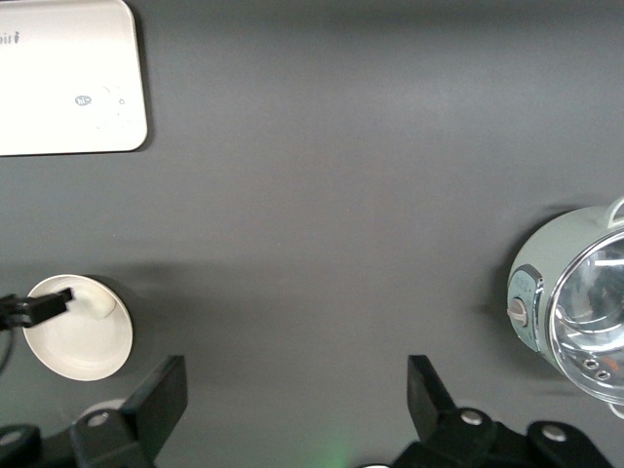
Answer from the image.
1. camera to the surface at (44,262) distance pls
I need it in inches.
Its depth is about 26.0 inches.
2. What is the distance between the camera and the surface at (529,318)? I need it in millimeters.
Its depth is about 497 millimeters.
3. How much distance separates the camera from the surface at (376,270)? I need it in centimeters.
About 61.1 centimeters.
